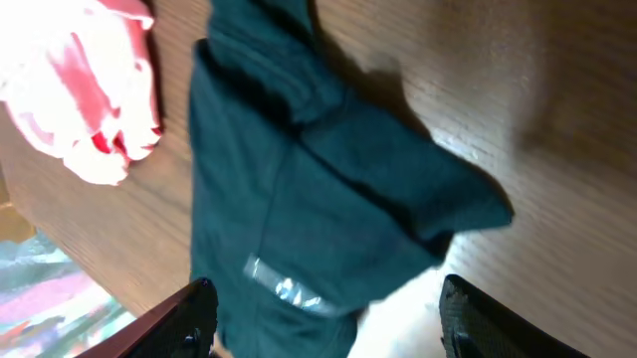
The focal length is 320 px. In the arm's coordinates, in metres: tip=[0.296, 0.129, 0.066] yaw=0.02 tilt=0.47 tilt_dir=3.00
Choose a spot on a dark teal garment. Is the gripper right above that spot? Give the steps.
Dark teal garment: pixel (318, 189)
Spot straight below the gripper: (372, 220)
Offset right in the image: about -0.023 m
Offset up in the image: about 0.010 m
Image right, in the arm's axes = (cos(yaw), sin(yaw)) = (cos(0.02), sin(0.02)) = (1.000, 0.020)
Image up, in the arm's axes = (-sin(yaw), cos(yaw)) = (-0.020, 1.000)
Move = offset right * image right + offset up * image up = -0.023 * (1.000, 0.020) + 0.010 * (-0.020, 1.000) = (-0.023, 0.010) m
Goal = tip + move = (0.296, 0.129) + (-0.023, 0.010) = (0.273, 0.139) m
Length of the move = sqrt((-0.023)^2 + 0.010^2) = 0.025 m
Lined up (within 0.02 m)? 0.025 >= 0.02, so no
